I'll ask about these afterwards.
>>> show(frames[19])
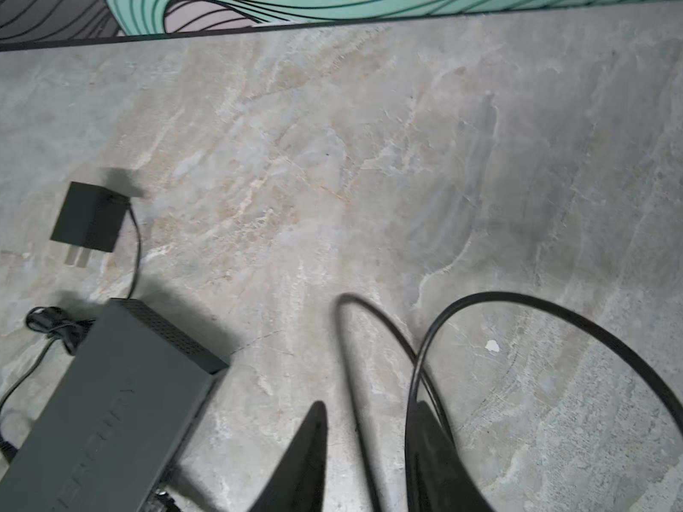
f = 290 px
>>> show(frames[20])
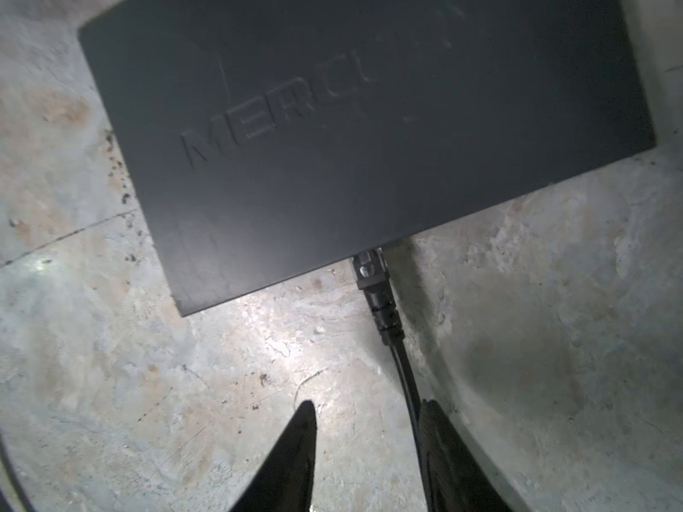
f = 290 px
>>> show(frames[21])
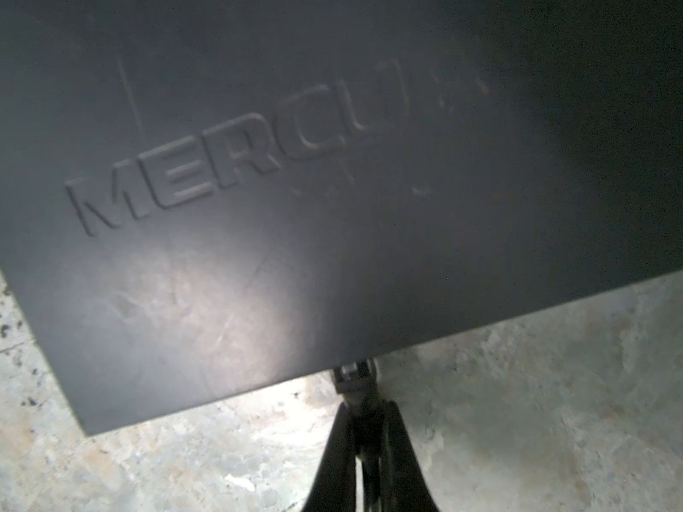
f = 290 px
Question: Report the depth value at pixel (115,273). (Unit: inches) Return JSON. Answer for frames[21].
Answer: {"result_in": 2.9}

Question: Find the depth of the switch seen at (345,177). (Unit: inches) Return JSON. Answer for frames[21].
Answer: {"result_in": 2.5}

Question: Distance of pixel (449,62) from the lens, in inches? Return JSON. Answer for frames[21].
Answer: {"result_in": 2.2}

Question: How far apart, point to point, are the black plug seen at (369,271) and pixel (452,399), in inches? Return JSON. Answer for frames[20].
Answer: {"result_in": 2.6}

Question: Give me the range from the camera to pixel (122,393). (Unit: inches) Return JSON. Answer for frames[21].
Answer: {"result_in": 3.1}

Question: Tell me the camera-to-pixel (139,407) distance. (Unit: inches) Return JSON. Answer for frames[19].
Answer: {"result_in": 8.4}

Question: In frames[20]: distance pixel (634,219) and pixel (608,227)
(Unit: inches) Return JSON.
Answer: {"result_in": 0.3}

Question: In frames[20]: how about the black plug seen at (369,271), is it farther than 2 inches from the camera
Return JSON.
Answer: {"result": true}

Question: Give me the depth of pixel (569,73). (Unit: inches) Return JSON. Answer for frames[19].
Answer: {"result_in": 8.1}

